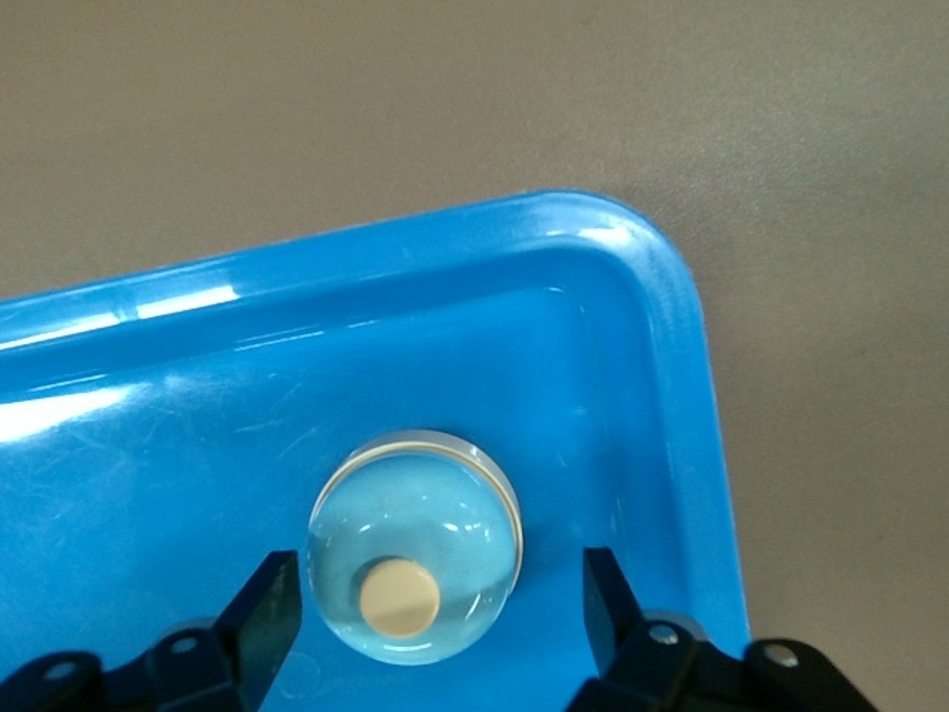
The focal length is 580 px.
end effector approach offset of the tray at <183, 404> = 2.0 centimeters
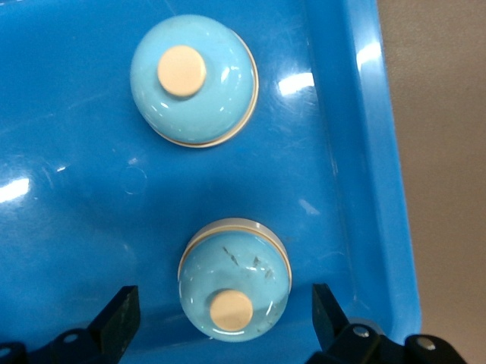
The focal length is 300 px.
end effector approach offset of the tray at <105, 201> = 1.4 centimeters
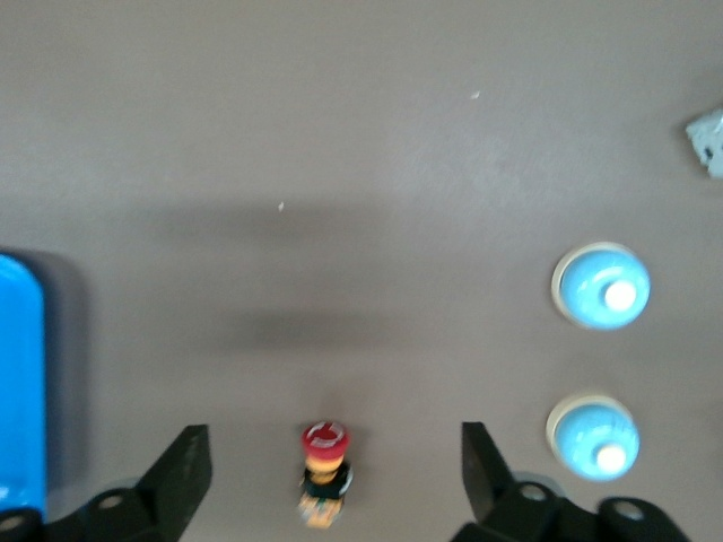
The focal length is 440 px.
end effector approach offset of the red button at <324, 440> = 17.2 centimeters
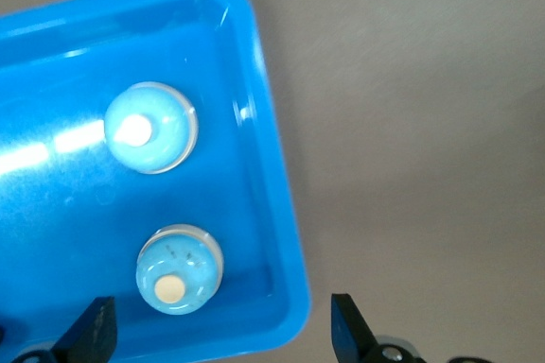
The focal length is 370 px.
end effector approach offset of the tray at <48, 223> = 12.5 centimeters
